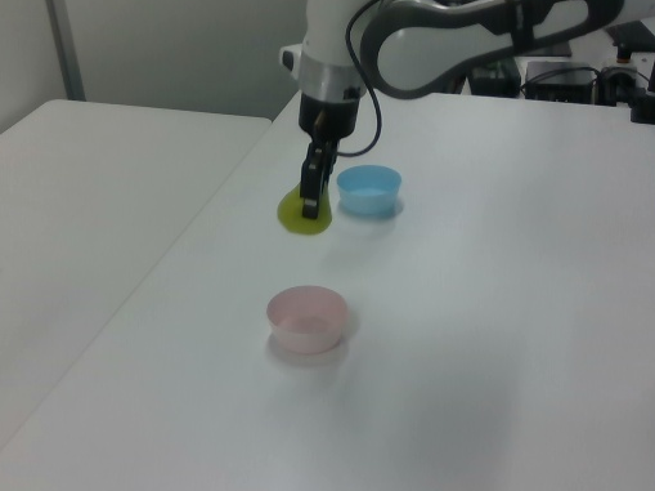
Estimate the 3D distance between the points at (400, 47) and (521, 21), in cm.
12.0
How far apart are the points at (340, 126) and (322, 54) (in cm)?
9.8
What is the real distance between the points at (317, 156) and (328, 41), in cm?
14.8
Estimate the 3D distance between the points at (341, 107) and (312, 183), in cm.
10.1
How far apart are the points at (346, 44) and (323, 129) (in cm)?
11.3
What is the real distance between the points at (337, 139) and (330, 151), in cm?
3.0
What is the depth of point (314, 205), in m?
1.057
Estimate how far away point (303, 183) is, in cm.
100.9
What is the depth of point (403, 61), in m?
0.808
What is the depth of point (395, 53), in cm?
80.6
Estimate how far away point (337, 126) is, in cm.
98.0
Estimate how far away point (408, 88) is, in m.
0.829
